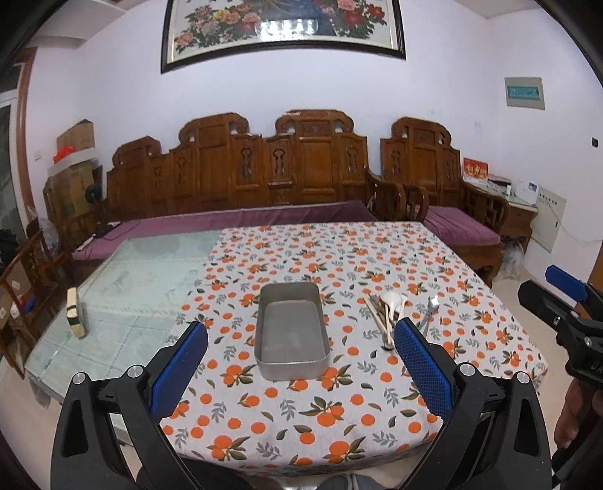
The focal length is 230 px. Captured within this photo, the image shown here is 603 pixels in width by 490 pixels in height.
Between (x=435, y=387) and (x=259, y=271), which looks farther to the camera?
(x=259, y=271)

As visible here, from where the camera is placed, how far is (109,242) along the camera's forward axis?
1.124m

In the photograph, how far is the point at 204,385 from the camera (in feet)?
1.088

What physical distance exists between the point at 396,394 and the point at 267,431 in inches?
8.39

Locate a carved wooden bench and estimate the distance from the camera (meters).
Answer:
[241,177], 1.454 meters

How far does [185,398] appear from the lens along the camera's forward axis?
0.303 metres

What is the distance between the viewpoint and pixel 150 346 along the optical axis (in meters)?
0.398

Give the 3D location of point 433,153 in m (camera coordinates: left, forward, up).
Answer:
(-0.991, 1.402, 0.768)

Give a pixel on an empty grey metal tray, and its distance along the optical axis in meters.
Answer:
(291, 368), 0.329 meters

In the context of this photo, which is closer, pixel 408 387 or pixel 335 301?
pixel 408 387

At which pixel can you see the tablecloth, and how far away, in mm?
(339, 260), 675 mm

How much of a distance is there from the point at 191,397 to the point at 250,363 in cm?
12.9

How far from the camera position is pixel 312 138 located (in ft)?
4.581

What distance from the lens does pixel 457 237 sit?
1014mm

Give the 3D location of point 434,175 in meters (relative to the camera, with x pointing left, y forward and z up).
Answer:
(-1.000, 1.455, 0.604)

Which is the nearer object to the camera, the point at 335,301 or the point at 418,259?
the point at 335,301

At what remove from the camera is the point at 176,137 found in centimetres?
136.1

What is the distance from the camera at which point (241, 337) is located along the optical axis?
0.434m

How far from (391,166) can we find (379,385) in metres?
1.495

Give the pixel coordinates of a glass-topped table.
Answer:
[143,271]

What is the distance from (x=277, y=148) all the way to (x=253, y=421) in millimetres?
1488

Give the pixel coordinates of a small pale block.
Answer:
(77, 315)
